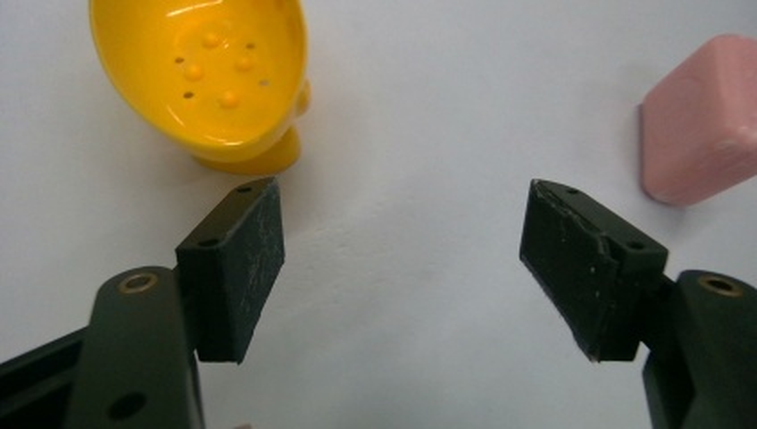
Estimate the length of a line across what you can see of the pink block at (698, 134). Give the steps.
True size ≈ 8.0 cm
Endpoints: (698, 49), (698, 201)
Apparent size = 201 − 49 = 152 px
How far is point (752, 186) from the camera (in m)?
0.222
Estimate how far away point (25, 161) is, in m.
0.164
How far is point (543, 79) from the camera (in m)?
0.235
